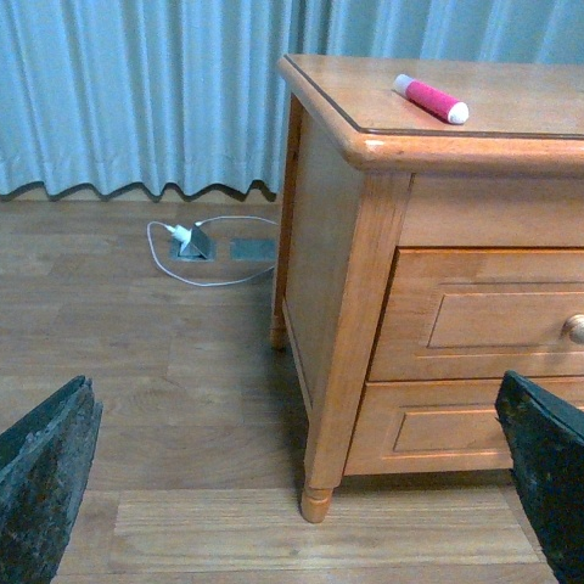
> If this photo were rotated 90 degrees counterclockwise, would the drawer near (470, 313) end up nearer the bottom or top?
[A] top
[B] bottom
A
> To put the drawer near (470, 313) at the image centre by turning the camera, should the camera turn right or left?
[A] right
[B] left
A
